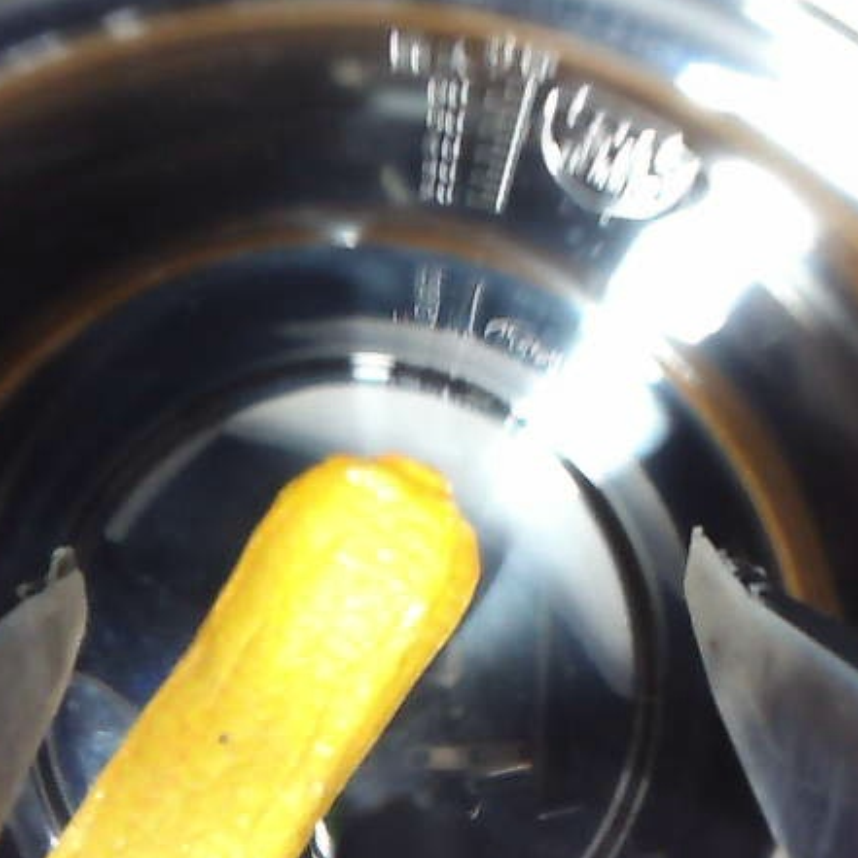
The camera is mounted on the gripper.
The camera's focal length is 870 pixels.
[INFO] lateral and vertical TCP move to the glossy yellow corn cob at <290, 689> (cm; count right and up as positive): (-1.7, -2.3)
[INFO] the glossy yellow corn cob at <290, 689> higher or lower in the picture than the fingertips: lower
